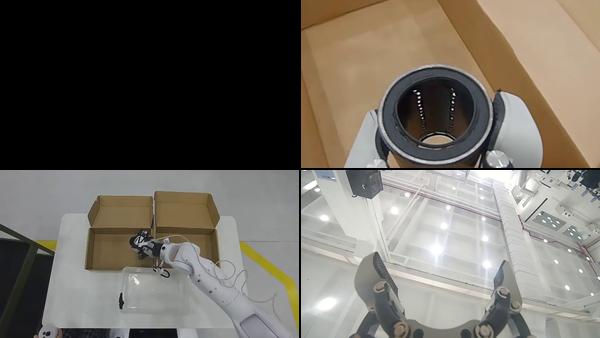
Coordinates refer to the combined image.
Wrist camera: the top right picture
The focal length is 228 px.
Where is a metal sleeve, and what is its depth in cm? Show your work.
Location: (432, 167)
Opposite edges: (394, 155), (487, 95)
Span in pixels = √((487 - 394)² + (155 - 95)²) = 111 px
True span ≈ 5.2 cm
Distance from the camera = focal length × true span / span in pixels = 228 × 5.2 / 111 = 10.7 cm
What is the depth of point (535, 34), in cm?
24.4
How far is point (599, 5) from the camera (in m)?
0.33
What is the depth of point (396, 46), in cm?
28.7
